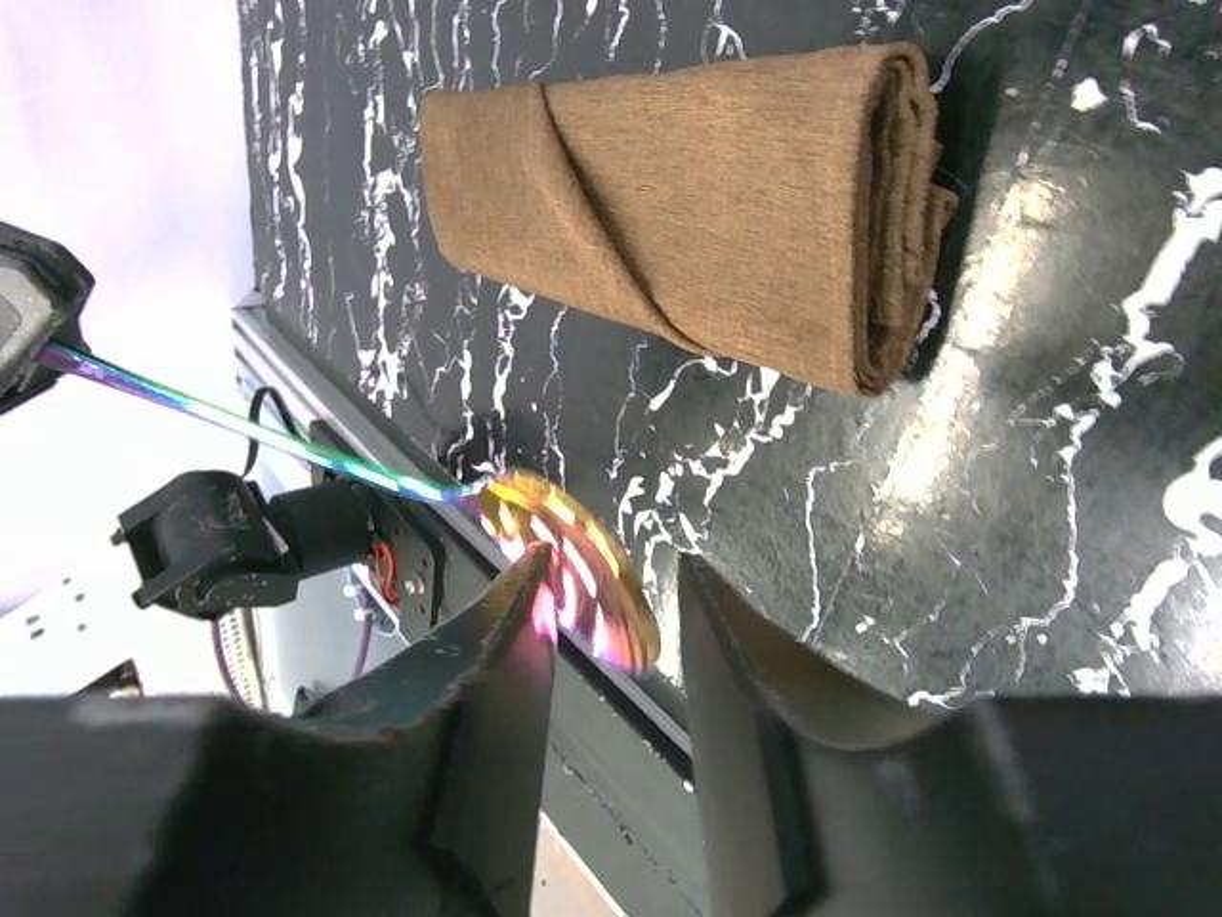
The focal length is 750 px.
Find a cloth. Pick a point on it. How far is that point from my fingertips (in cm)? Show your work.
Where the fingertips would meet: at (609, 564), depth ≈ 14.9 cm
Cloth: at (749, 211), depth ≈ 22.4 cm
Ahead = object depth − fingertip depth = 22.4 − 14.9 = 7.5 cm
Right of the fingertips ≈ 4.1 cm
Down from the fingertips ≈ -9.6 cm
Straight-line distance = √(ahead² + right² + down²) = √(7.5² + 4.1² + (-9.6)²) = 12.9 cm
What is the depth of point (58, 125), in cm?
56.3
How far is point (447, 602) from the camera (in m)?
0.494
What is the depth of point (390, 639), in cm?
58.6
